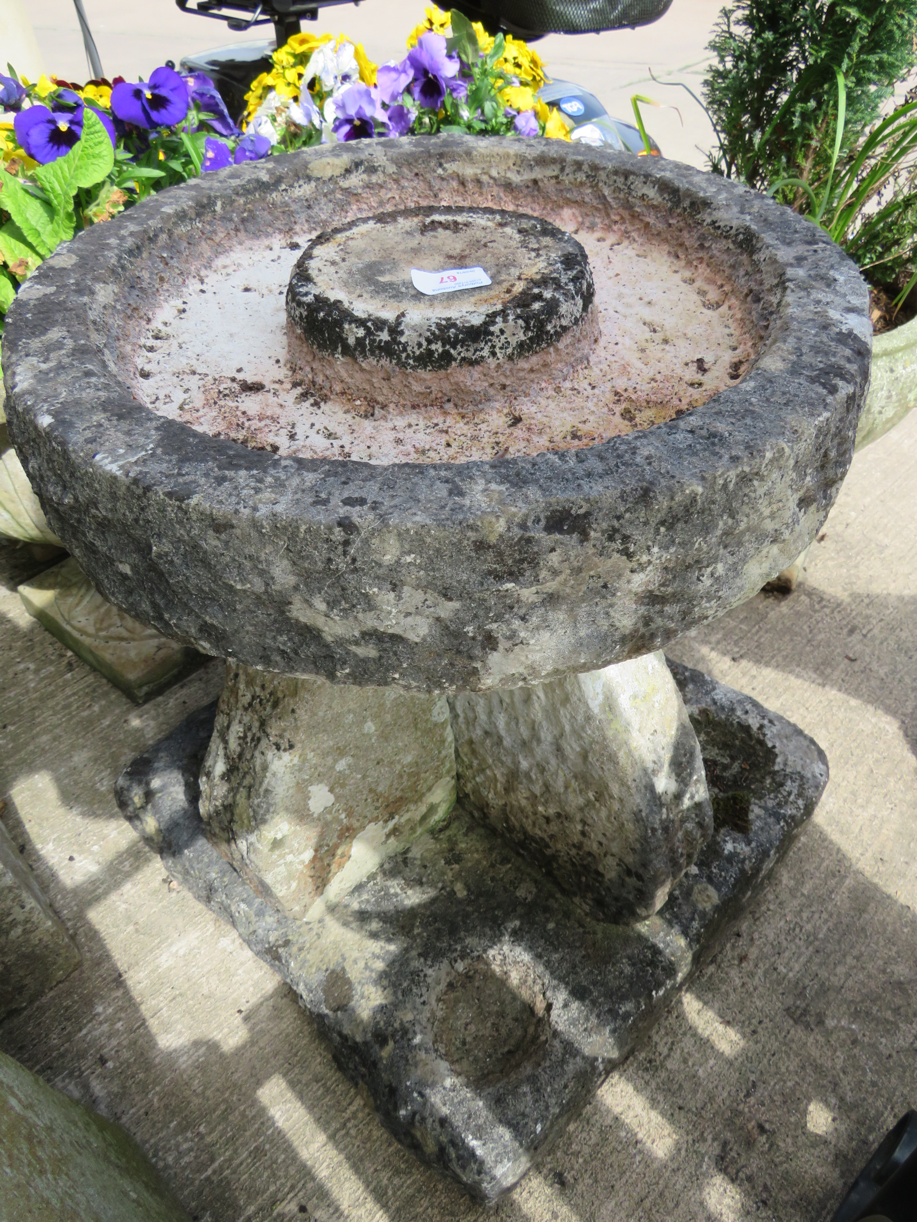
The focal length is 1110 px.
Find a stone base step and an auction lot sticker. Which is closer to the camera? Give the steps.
Stone base step: pixel (493, 942), depth: about 76.2 cm
Auction lot sticker: pixel (449, 280), depth: about 66.4 cm
Comparison: 66.4 < 76.2
Closer: auction lot sticker
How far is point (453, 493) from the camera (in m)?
0.501
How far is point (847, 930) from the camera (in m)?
0.810
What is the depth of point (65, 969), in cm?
79.3
